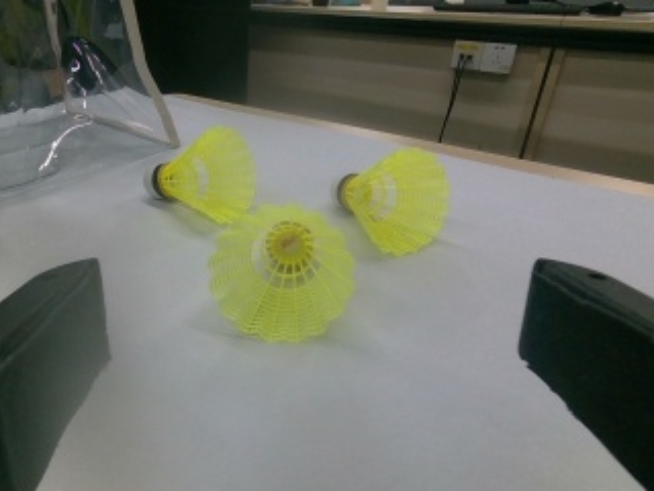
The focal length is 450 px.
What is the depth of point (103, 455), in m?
0.156
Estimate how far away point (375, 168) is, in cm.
28.0
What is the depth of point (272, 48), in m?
1.730
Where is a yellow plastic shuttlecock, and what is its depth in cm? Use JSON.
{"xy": [281, 264], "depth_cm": 24.4}
